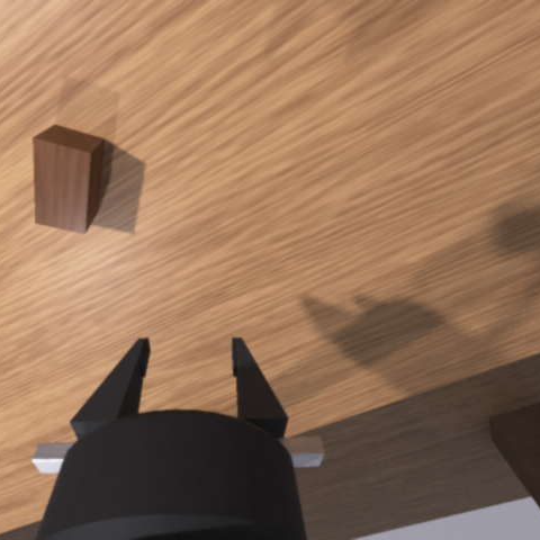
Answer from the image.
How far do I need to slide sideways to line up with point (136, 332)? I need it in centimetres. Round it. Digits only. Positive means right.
-7
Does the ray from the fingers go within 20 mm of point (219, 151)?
no
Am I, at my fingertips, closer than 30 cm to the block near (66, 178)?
yes
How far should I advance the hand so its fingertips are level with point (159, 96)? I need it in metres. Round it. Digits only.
0.12
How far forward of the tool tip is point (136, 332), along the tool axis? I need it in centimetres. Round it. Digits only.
12
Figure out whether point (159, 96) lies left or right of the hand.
left
